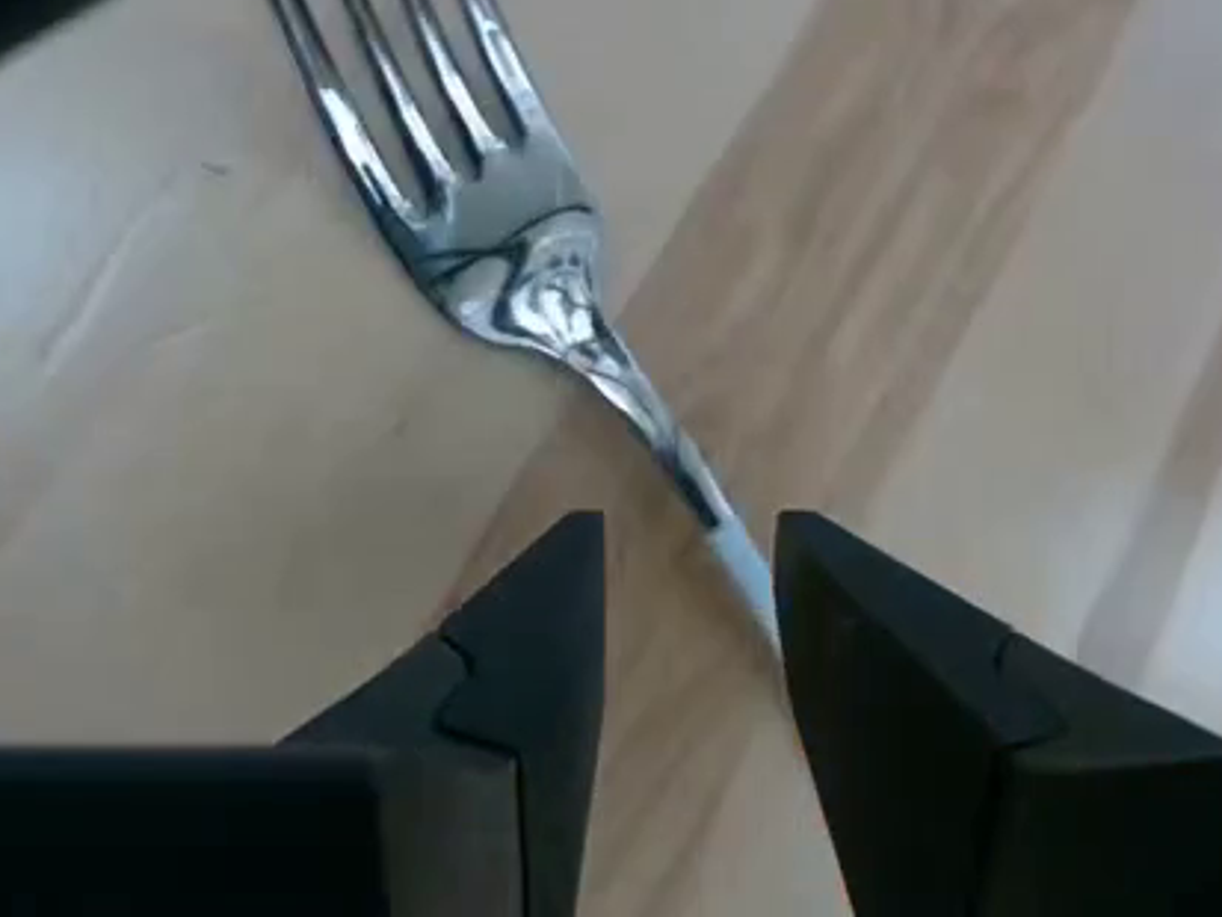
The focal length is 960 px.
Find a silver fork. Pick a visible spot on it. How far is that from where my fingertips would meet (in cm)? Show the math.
Where the fingertips would meet: at (699, 561), depth: about 11.0 cm
Silver fork: at (495, 238), depth: about 13.0 cm
Forward = object depth - fingertip depth = 13.0 - 11.0 = 2.0 cm
Right of the fingertips: about -2.6 cm
Down from the fingertips: about -4.0 cm
Straight-line distance = sqrt(forward^2 + right^2 + down^2) = sqrt(2.0^2 + (-2.6)^2 + (-4.0)^2) = 5.2 cm
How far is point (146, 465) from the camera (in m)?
0.11
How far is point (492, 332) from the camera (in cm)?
12.9
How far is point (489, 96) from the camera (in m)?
0.13
